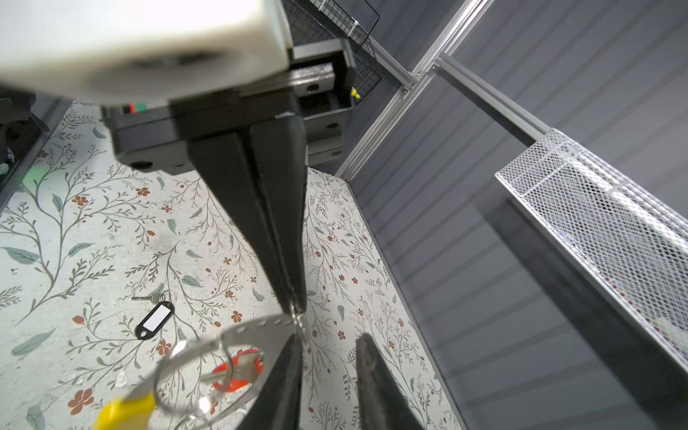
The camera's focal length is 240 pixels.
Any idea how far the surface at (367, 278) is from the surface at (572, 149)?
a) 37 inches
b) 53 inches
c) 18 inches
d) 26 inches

c)

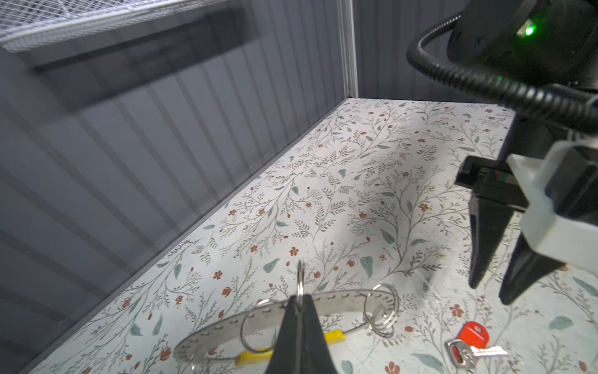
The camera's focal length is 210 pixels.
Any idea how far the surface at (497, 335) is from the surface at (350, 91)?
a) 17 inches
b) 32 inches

b)

